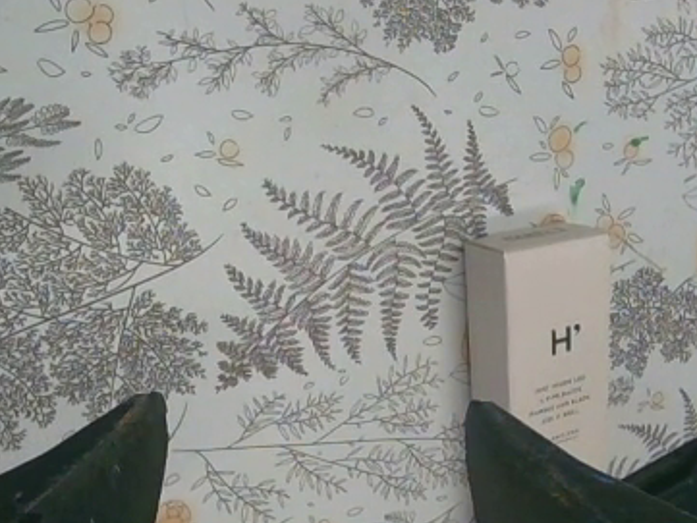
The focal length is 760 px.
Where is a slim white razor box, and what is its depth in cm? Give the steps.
Pixel: (539, 338)
Endpoints: (468, 345), (609, 345)
Apparent size = 609 − 468 = 141 px
Actual size ≈ 6.4 cm
Depth = focal length × actual size ÷ apparent size = 760 × 6.4 ÷ 141 = 34.5 cm
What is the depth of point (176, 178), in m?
0.292
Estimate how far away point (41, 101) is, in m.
0.268
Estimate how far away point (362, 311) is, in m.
0.336
